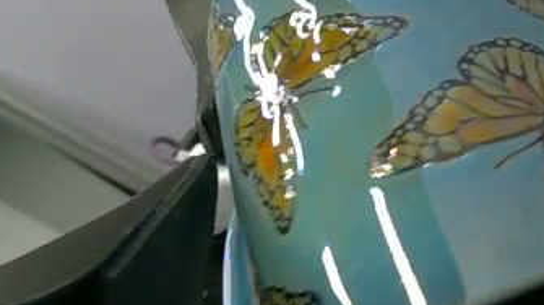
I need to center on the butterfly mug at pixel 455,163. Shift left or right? right
